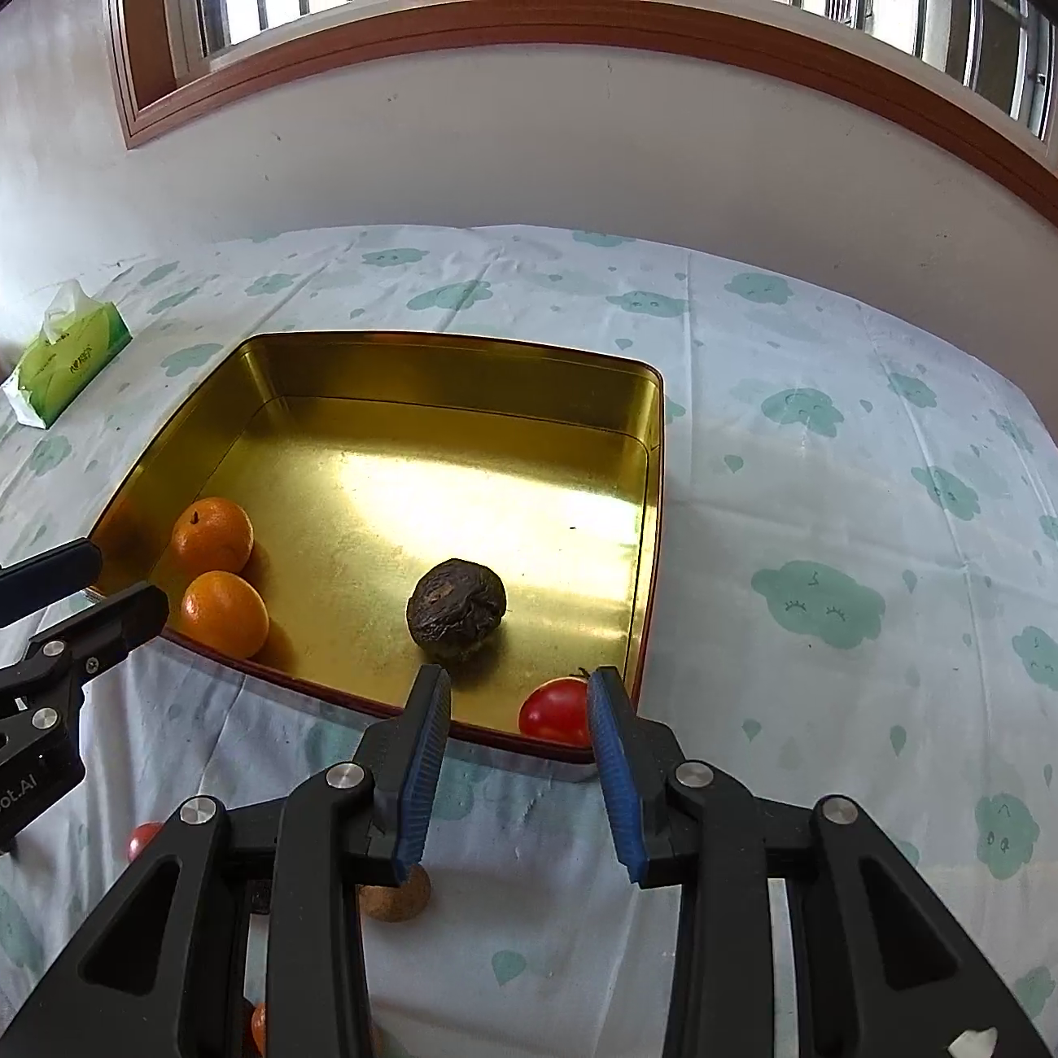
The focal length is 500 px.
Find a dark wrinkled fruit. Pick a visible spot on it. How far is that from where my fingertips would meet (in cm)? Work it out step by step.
Where the fingertips would meet: at (521, 690), depth ≈ 12.9 cm
Dark wrinkled fruit: at (459, 601), depth ≈ 17.1 cm
Forward = object depth - fingertip depth = 17.1 - 12.9 = 4.2 cm
Right of the fingertips ≈ -2.1 cm
Down from the fingertips ≈ -2.0 cm
Distance = sqrt(forward^2 + right^2 + down^2) = sqrt(4.2^2 + (-2.1)^2 + (-2.0)^2) = 5.1 cm
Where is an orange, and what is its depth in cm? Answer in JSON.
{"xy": [224, 615], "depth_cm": 16.9}
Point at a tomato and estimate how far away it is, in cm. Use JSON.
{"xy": [553, 714], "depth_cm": 15.0}
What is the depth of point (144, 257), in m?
0.677
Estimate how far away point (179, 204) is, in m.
0.576
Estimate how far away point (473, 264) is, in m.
0.387
